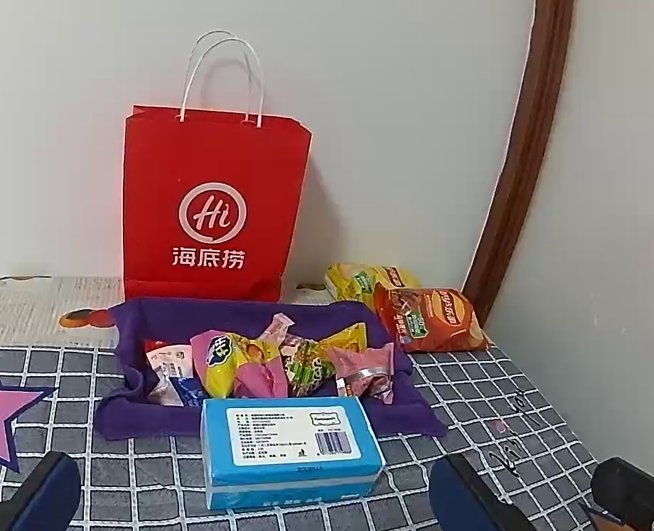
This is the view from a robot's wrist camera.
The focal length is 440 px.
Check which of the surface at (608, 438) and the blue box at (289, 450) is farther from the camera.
surface at (608, 438)
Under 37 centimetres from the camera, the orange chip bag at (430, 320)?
no
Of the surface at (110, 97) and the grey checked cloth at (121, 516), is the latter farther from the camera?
no
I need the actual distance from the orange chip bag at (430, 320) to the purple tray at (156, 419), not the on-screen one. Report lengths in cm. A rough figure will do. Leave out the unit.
43
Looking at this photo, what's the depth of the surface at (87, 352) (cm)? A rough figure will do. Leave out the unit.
46
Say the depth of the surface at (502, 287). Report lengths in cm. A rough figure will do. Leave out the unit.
90
